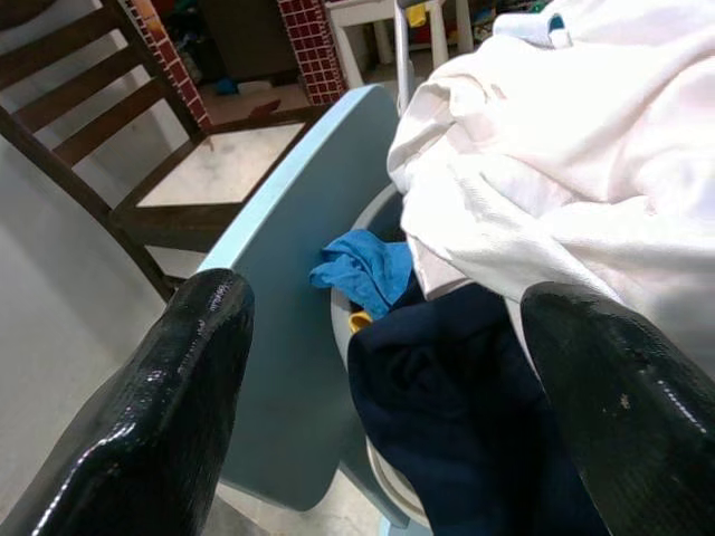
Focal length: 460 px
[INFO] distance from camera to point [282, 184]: 0.351 m
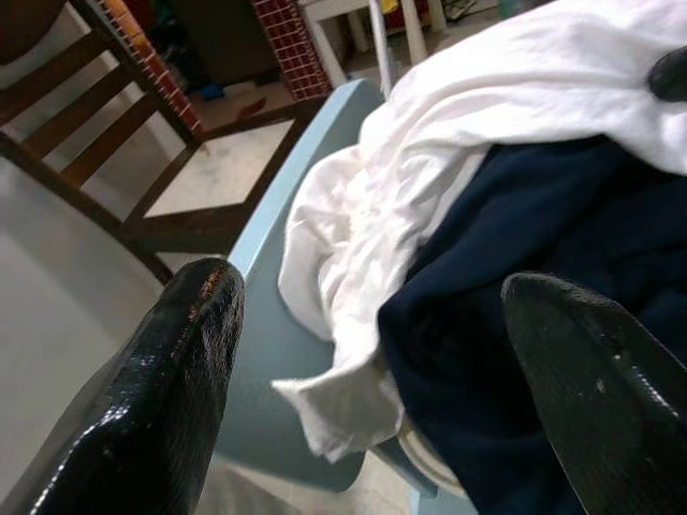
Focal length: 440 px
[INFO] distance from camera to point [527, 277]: 0.095 m
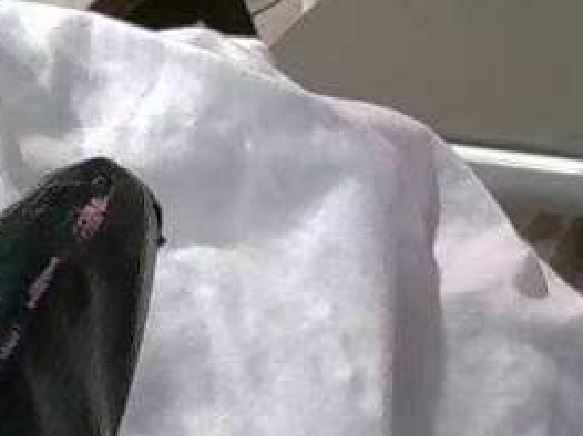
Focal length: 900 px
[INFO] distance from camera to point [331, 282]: 0.227 m
